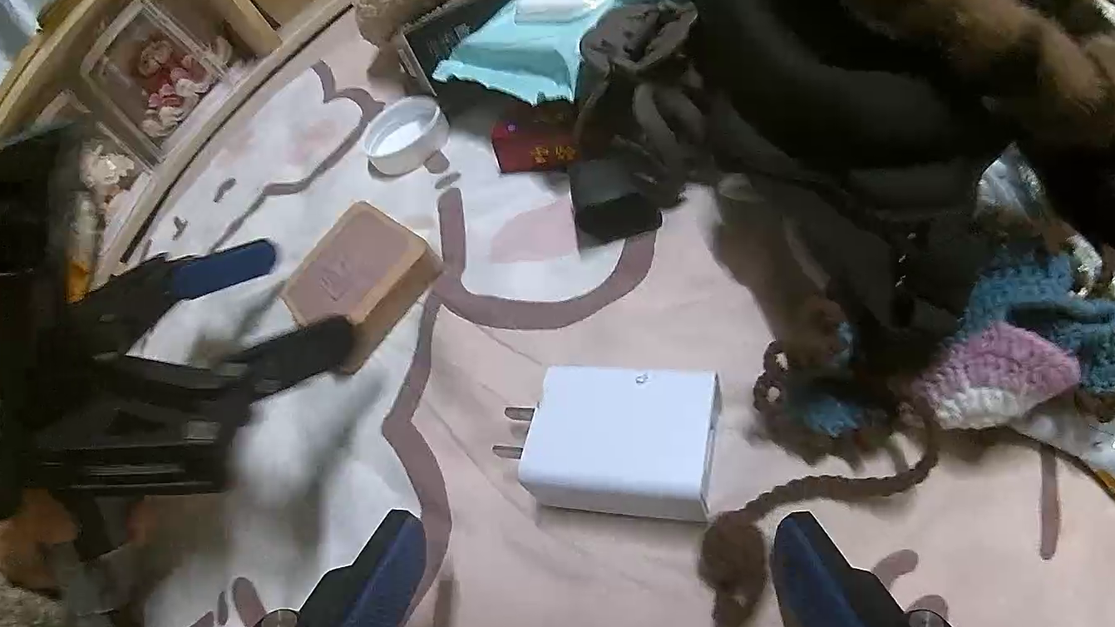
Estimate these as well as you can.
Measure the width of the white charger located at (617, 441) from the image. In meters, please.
about 0.047 m
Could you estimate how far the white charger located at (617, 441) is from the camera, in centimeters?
about 12.3 cm
